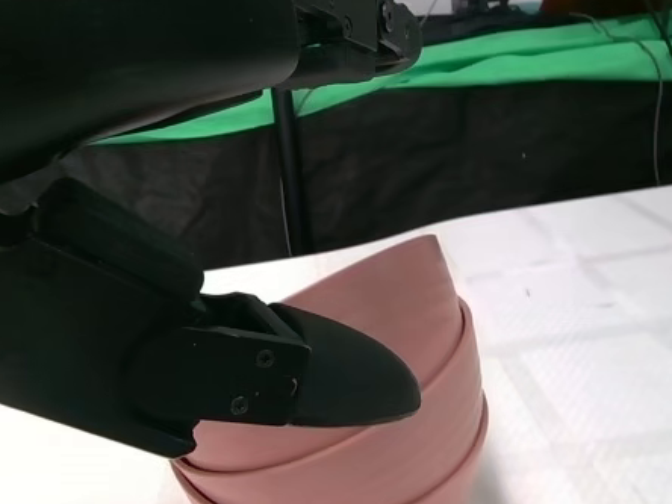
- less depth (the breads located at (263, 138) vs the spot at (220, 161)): not in this picture
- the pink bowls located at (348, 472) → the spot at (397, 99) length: 607mm
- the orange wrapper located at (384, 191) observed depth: not in frame
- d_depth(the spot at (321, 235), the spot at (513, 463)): 498mm
